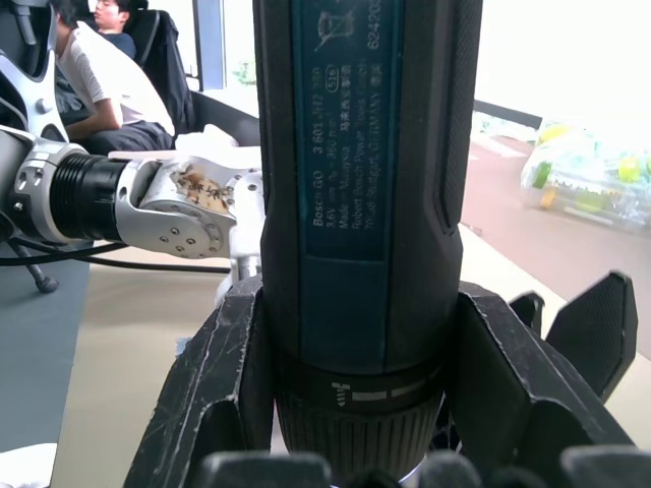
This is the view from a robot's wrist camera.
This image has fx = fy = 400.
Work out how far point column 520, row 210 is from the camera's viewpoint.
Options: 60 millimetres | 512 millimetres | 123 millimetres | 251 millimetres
512 millimetres

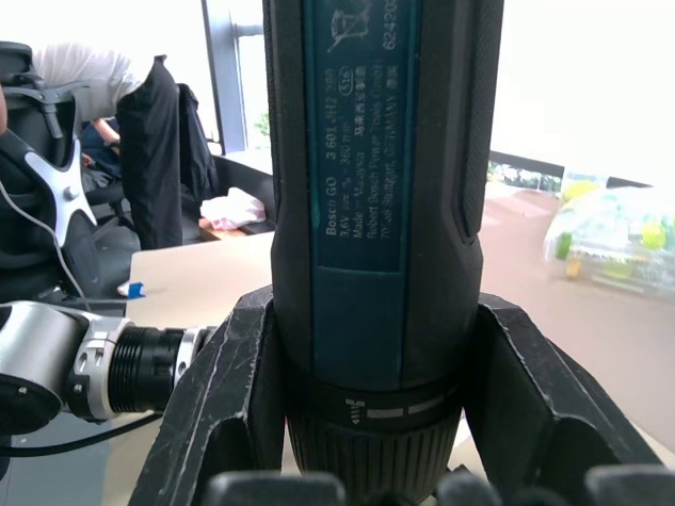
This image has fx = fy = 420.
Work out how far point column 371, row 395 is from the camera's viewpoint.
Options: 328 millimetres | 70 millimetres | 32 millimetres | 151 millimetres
70 millimetres

